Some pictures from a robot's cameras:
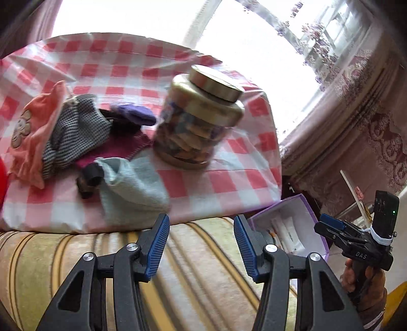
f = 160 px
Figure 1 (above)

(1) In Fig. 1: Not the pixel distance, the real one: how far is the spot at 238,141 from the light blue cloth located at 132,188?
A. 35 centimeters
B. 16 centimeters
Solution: A. 35 centimeters
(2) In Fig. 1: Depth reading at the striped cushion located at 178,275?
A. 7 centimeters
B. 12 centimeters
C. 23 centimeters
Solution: B. 12 centimeters
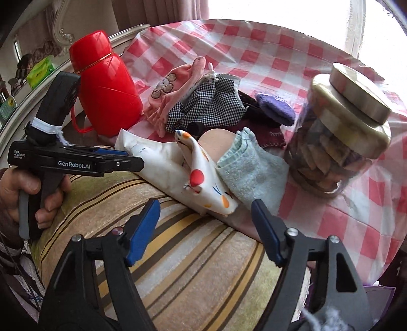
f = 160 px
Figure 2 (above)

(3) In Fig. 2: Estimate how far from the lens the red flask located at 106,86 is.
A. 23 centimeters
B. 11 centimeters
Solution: A. 23 centimeters
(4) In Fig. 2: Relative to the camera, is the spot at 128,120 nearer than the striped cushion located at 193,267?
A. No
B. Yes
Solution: A. No
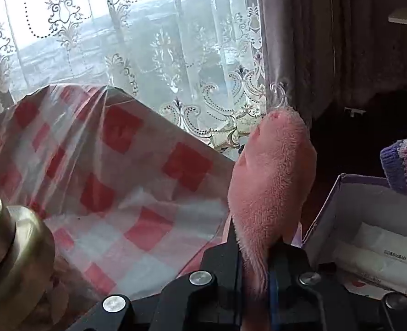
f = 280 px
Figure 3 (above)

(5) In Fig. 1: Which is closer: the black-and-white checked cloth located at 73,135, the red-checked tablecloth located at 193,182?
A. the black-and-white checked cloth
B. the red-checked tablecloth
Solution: A. the black-and-white checked cloth
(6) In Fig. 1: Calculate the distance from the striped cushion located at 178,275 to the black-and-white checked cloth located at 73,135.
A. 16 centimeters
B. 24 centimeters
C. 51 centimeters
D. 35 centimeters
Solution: B. 24 centimeters
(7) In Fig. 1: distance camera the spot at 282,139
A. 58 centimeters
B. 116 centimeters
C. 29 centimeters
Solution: B. 116 centimeters
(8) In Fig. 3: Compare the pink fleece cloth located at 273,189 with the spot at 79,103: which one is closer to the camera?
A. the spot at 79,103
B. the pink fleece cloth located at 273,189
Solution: B. the pink fleece cloth located at 273,189
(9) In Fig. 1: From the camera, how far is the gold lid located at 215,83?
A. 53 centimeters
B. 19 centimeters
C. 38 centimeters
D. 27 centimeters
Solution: B. 19 centimeters
